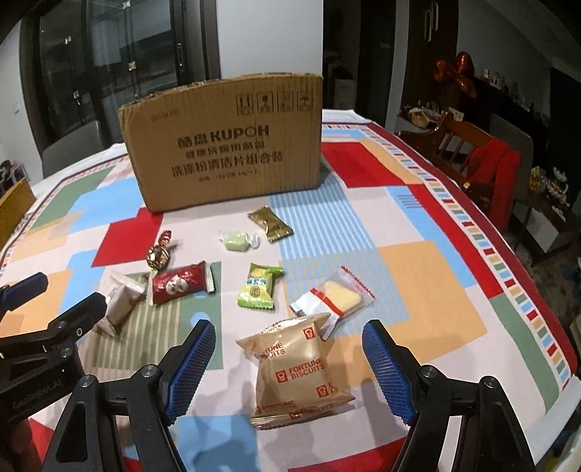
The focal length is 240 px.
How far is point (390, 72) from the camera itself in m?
2.087

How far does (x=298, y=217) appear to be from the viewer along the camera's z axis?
277 mm

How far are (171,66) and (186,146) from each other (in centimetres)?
356.7

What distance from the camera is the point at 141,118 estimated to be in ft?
0.656

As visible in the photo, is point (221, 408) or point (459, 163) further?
point (459, 163)

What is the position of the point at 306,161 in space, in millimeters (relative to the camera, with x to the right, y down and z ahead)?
(20, -91, 282)

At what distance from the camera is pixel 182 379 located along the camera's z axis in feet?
0.223

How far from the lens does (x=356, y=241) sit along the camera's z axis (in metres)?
0.247

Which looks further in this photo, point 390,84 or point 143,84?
point 143,84

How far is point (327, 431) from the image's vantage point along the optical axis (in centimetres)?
11.6

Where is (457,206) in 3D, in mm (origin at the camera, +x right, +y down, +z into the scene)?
(258, -52, 304)

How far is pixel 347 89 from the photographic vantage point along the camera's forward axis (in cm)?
298.7

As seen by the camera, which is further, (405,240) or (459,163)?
(459,163)

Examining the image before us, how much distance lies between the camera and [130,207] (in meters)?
0.309

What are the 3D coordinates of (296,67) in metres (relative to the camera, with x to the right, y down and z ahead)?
(0.035, -0.997, 1.160)

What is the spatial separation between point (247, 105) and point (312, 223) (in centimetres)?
14.9

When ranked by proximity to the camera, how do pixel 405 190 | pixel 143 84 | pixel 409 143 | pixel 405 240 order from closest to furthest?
pixel 405 240 → pixel 405 190 → pixel 409 143 → pixel 143 84

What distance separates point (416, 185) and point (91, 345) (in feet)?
1.532

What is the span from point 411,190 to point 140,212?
1.313 ft

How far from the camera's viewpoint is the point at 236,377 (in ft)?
0.479

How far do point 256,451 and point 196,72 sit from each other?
1640 mm

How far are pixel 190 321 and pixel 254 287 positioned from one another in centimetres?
6.3

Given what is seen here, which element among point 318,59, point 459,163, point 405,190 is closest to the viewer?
point 405,190
